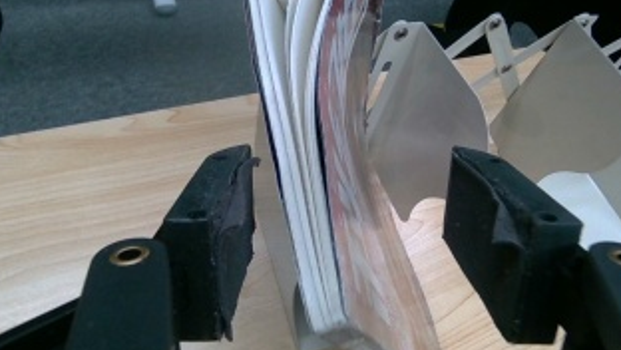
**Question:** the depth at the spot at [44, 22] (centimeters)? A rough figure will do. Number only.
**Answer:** 130

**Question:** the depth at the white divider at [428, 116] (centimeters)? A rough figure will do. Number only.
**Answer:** 28

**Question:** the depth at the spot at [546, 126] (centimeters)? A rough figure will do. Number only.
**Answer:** 35

